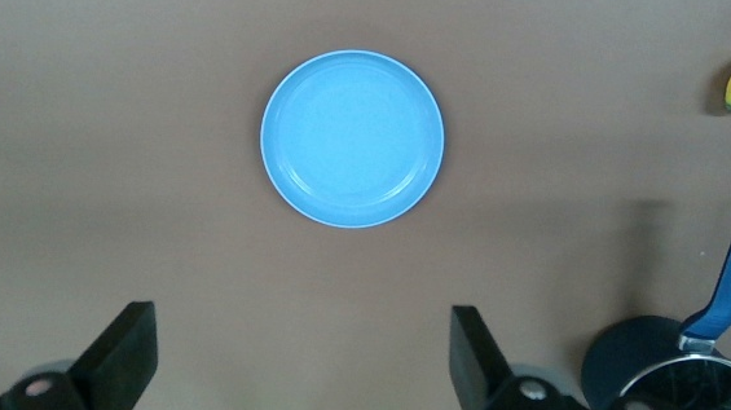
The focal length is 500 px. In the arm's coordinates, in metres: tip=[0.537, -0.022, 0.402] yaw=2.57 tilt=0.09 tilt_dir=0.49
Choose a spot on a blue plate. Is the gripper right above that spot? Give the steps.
Blue plate: at (353, 127)
Going straight down, the gripper lands at: (342, 120)
Gap right in the image ≈ 0.013 m
Gap up in the image ≈ -0.009 m
Image right, in the arm's axes = (cos(yaw), sin(yaw)) = (cos(2.57), sin(2.57)) = (-0.841, 0.541)
Image up, in the arm's axes = (-sin(yaw), cos(yaw)) = (-0.541, -0.841)
Move = gap right × image right + gap up × image up = 0.013 × (-0.841, 0.541) + (-0.009) × (-0.541, -0.841) = (-0.006, 0.015) m
Target = tip + move = (0.537, -0.022) + (-0.006, 0.015) = (0.531, -0.007) m
Length of the move = √((-0.006)² + 0.015²) = 0.016 m
Lined up (within 0.02 m)? 0.016 < 0.02, so yes
